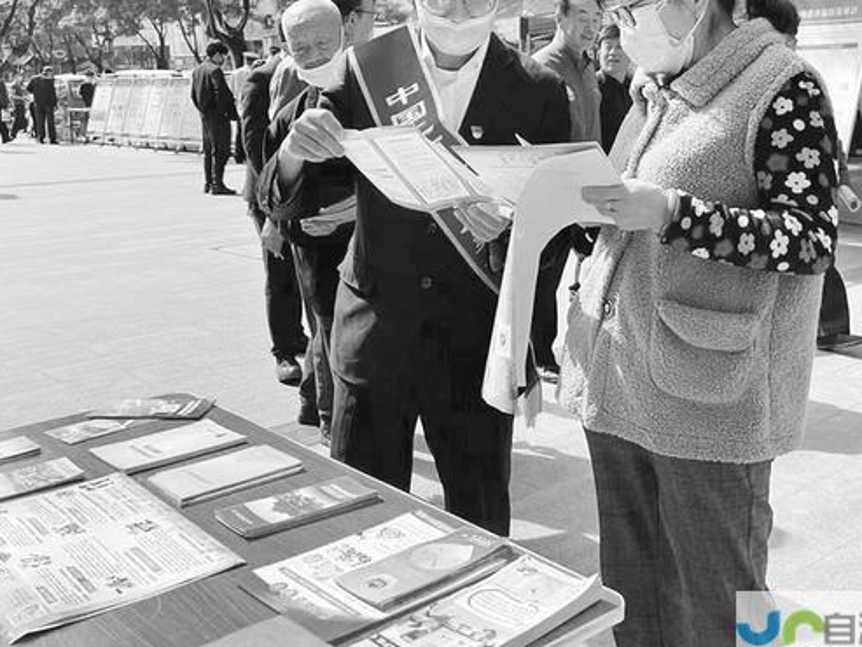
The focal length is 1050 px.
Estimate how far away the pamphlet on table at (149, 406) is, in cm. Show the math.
Edge pixels: (88, 411), (209, 411)
Real size ≈ 25.3 cm
Size in the image = 209 - 88 = 121 px
Distance = focal length × real size / size in the image = 1050 × 25.3 / 121 = 219.5 cm
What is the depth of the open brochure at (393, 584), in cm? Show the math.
Edge pixels: (279, 613), (489, 535)
Real size ≈ 31.9 cm
Size in the image = √((489 - 279)² + (613 - 535)²) = 224 px
Distance = focal length × real size / size in the image = 1050 × 31.9 / 224 = 149.5 cm
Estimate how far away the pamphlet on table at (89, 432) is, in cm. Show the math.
Edge pixels: (54, 439), (132, 419)
Real size ≈ 15.8 cm
Size in the image = √((132 - 54)² + (439 - 419)²) = 81 px
Distance = focal length × real size / size in the image = 1050 × 15.8 / 81 = 204.8 cm
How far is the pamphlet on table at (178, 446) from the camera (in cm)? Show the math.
Edge pixels: (104, 462), (232, 430)
Real size ≈ 24.8 cm
Size in the image = √((232 - 104)² + (462 - 430)²) = 132 px
Distance = focal length × real size / size in the image = 1050 × 24.8 / 132 = 197.3 cm
